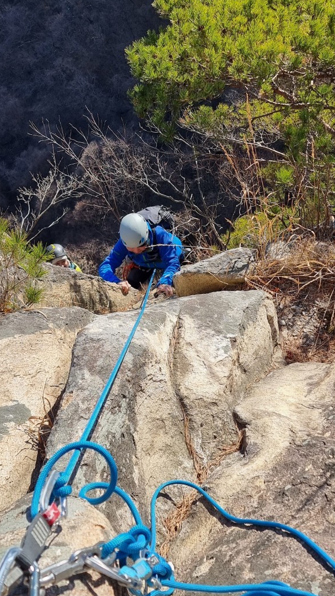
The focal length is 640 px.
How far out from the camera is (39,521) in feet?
4.34

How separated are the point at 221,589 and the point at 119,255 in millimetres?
4073

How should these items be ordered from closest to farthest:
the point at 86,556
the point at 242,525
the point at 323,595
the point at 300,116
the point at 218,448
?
1. the point at 86,556
2. the point at 323,595
3. the point at 242,525
4. the point at 218,448
5. the point at 300,116

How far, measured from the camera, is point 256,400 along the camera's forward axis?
2.45 meters

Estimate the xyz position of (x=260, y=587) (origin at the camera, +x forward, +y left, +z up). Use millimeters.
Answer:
(1572, -224, -691)

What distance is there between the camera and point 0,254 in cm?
376

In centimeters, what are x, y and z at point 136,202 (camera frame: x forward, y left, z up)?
(1416, 69, 213)

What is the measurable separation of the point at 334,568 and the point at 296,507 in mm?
254

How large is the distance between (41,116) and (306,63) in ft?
52.9

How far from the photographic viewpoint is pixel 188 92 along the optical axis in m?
4.20

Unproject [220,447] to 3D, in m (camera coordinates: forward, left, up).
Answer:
(2.36, -0.20, -0.54)

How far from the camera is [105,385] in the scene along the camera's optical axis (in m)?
2.20

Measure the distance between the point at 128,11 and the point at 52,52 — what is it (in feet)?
9.02

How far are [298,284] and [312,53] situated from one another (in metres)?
1.30

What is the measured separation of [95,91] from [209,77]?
590 inches

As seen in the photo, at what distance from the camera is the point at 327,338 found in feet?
10.3

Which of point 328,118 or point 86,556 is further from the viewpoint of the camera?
point 328,118

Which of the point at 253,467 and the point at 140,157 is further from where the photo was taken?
the point at 140,157

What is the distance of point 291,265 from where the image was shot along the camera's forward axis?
132 inches

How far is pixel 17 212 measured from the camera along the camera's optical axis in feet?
61.1

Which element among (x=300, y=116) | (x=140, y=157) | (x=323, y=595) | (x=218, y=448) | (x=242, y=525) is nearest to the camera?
(x=323, y=595)

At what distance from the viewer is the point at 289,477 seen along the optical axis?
2008 millimetres

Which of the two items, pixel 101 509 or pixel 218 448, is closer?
pixel 101 509
